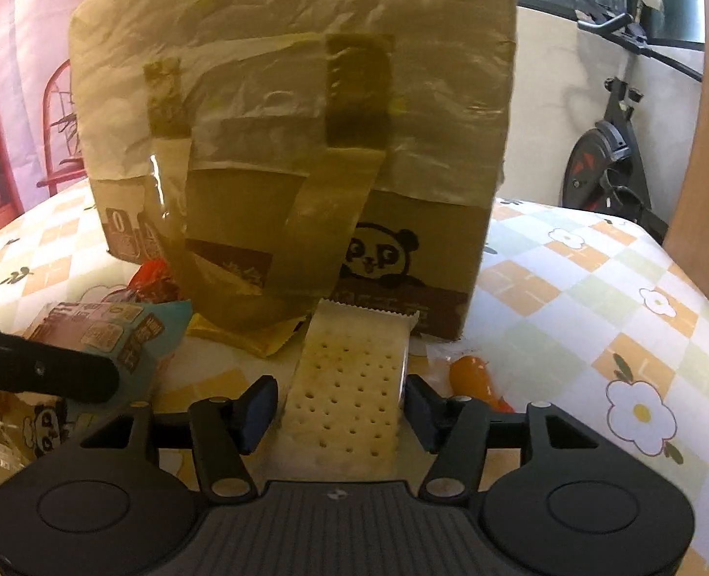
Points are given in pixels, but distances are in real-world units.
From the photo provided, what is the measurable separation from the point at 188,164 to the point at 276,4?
0.10 metres

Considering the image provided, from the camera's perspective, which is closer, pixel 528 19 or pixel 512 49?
pixel 512 49

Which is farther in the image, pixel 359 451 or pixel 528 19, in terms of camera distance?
pixel 528 19

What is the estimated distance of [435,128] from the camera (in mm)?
138

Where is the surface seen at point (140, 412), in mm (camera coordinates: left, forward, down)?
(53, 76, 31)

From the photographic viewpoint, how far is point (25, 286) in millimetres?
237

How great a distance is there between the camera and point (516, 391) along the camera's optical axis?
0.571ft

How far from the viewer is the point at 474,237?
0.529ft

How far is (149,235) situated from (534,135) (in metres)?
1.58

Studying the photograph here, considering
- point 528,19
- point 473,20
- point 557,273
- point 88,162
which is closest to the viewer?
point 473,20

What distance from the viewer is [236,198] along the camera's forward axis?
0.18m

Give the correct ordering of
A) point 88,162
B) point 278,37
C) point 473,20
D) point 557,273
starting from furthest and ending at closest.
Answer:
point 557,273, point 88,162, point 278,37, point 473,20

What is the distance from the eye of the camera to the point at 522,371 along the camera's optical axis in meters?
0.19

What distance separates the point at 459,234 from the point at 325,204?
0.206ft

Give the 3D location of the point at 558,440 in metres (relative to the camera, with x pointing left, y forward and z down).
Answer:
(-0.049, 0.073, 0.036)

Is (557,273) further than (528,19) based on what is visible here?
No

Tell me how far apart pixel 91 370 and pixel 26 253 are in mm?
324

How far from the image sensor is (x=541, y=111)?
127.8cm

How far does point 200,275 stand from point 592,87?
1700 millimetres

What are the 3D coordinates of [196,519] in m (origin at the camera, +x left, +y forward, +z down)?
(0.024, 0.045, 0.036)

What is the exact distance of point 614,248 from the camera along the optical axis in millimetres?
313

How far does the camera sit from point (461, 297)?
0.597 feet

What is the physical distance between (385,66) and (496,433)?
0.14 m
